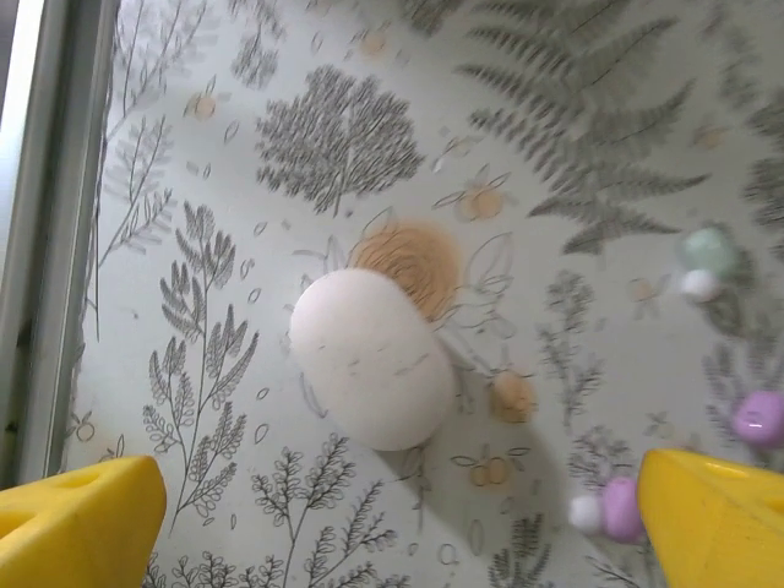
Prompt: If the camera were level and pointing due south, would the pink earbud at 615,507 be toward the east or west?
Response: West

Prompt: Viewing the camera frame through a mirror by mistake, on which side of the gripper would the pink earbud at 615,507 seem to be, left or right?
Response: Left

